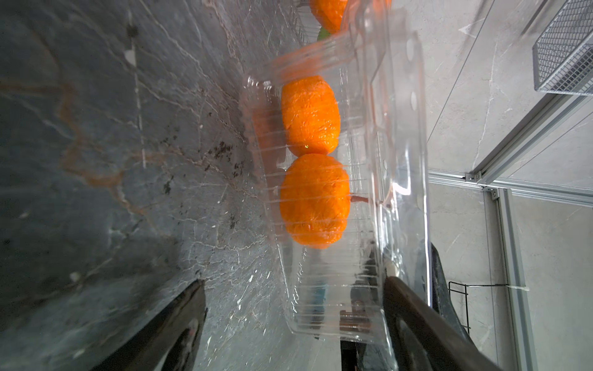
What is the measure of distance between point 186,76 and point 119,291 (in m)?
0.08

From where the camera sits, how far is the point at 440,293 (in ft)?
0.44

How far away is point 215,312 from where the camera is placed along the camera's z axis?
0.435 feet

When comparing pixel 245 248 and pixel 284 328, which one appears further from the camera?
pixel 284 328

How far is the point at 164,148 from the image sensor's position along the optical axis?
8.5cm

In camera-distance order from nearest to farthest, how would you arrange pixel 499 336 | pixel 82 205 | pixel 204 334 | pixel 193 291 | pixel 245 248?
pixel 82 205 < pixel 193 291 < pixel 204 334 < pixel 245 248 < pixel 499 336

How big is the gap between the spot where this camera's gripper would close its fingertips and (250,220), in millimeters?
74

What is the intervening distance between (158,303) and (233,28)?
0.430ft

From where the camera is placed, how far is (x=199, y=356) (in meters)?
0.12

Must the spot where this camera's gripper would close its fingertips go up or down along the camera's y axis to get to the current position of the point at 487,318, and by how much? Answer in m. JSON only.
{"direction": "down", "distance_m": 0.287}

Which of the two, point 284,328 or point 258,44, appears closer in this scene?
point 258,44

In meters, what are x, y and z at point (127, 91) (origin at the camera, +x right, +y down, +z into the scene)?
(-0.056, -0.027, 0.069)

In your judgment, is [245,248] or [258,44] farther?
[245,248]

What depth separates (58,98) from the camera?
5.5 centimetres

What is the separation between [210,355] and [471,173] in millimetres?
810

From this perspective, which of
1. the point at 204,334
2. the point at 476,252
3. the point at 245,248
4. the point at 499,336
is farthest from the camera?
the point at 476,252

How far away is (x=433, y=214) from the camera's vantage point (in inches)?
25.85

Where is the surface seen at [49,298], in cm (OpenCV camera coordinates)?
(-7.0, 3.2, 5.9)

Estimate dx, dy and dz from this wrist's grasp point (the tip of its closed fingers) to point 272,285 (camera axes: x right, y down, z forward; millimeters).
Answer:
(-24, 56, 125)

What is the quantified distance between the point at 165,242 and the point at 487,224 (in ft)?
2.69

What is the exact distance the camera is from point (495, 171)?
0.58 metres

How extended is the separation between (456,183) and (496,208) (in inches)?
4.69

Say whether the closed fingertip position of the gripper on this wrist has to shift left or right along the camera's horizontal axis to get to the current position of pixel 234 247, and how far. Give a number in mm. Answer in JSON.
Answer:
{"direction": "left", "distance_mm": 42}

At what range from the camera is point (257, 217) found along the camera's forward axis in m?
0.17

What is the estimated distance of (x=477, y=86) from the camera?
1.416 ft

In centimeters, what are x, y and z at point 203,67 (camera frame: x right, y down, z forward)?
(-4.3, -4.8, 9.7)

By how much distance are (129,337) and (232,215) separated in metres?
0.07
